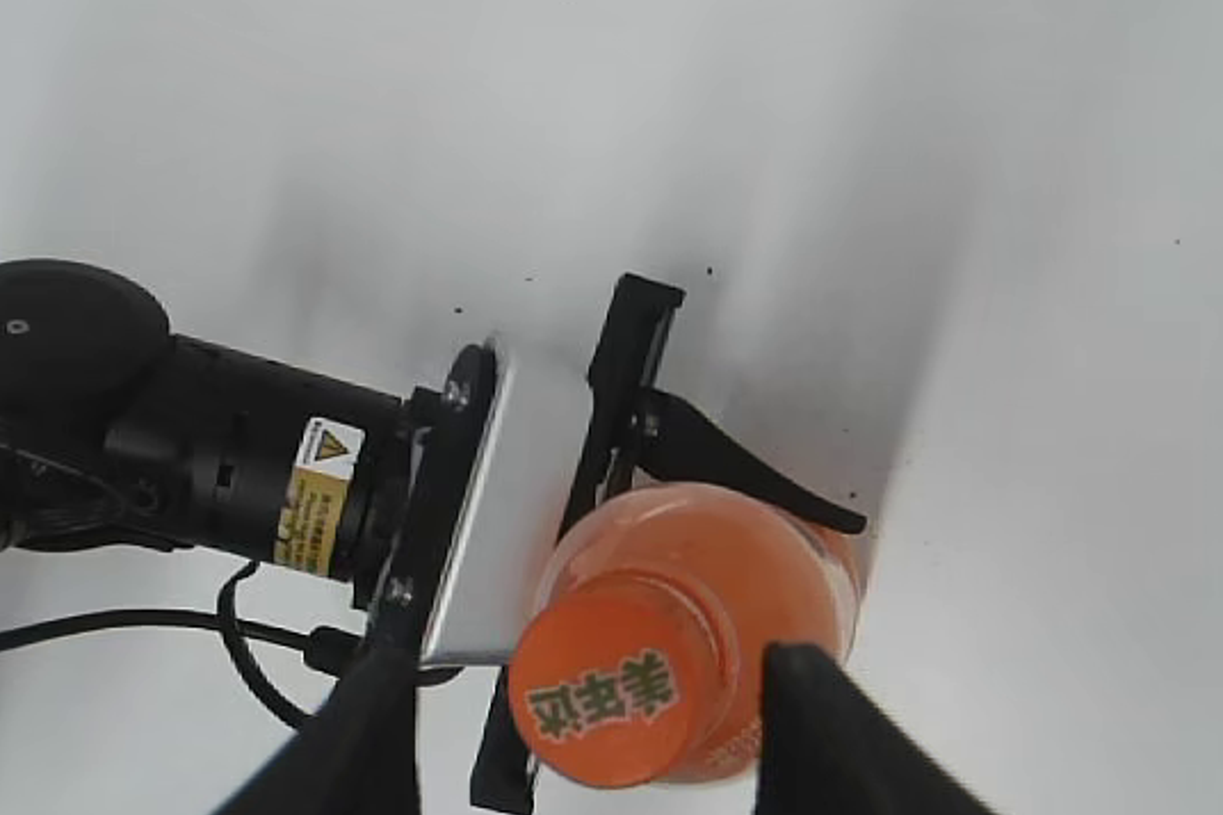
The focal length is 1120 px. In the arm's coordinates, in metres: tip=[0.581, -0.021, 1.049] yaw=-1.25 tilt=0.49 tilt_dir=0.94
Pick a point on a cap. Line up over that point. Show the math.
Cap: pixel (628, 683)
Spot straight below the gripper: (654, 679)
Offset right in the image ~ -0.003 m
Offset up in the image ~ 0.000 m
Image right, in the arm's axes = (cos(yaw), sin(yaw)) = (cos(-1.25), sin(-1.25)) = (0.315, -0.949)
Image up, in the arm's axes = (-sin(yaw), cos(yaw)) = (0.949, 0.315)
Move = offset right * image right + offset up * image up = -0.003 * (0.315, -0.949) + 0.000 * (0.949, 0.315) = (-0.001, 0.003) m
Goal = tip + move = (0.581, -0.021) + (-0.001, 0.003) = (0.580, -0.018) m
Distance to move = sqrt((-0.001)**2 + 0.003**2) = 0.003 m
Lined up already (within 0.02 m)? 0.003 < 0.02, so yes
